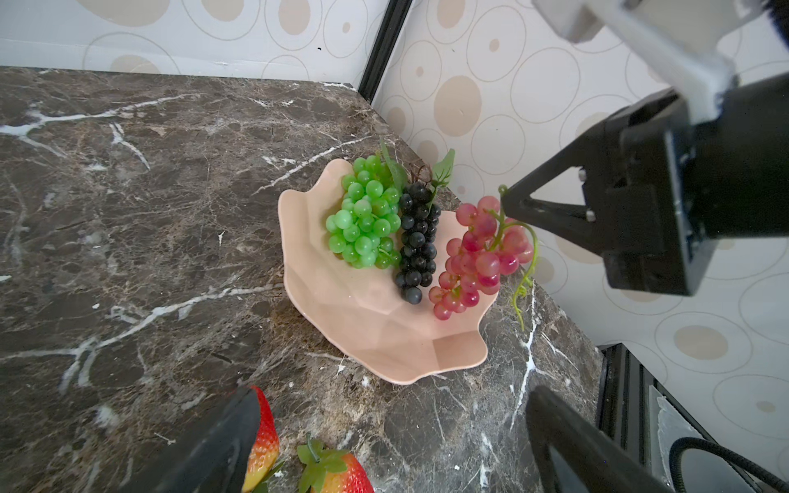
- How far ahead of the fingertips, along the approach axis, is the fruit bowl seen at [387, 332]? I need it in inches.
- 6.2 inches.
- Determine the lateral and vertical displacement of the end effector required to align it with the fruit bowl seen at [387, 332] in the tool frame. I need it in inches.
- Left 0.1 inches, then down 4.6 inches.
